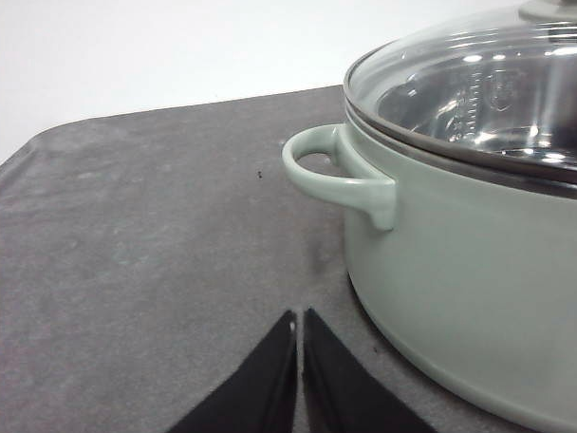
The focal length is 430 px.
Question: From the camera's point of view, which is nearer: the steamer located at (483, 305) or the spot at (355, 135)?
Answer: the steamer located at (483, 305)

